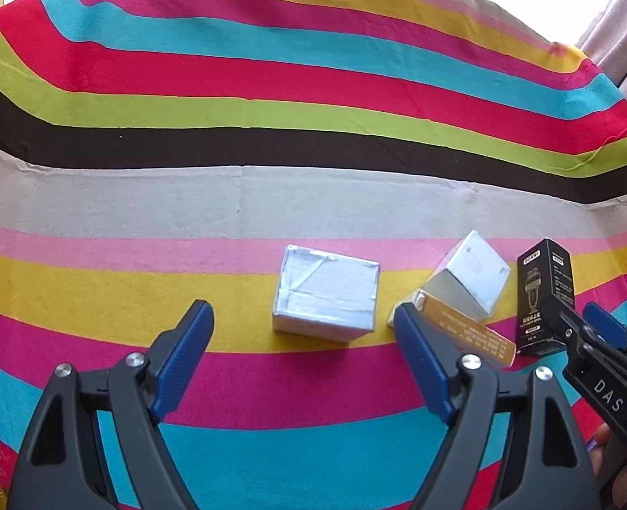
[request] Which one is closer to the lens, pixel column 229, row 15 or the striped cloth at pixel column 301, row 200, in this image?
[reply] The striped cloth at pixel column 301, row 200
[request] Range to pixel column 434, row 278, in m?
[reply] 0.145 metres
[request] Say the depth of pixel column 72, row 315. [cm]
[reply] 12.1 centimetres
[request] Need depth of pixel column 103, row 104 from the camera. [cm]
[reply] 17.3 centimetres
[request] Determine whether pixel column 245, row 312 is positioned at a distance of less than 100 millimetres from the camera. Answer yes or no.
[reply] No
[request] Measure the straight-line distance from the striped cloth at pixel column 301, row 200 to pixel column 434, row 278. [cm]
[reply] 9.8 centimetres
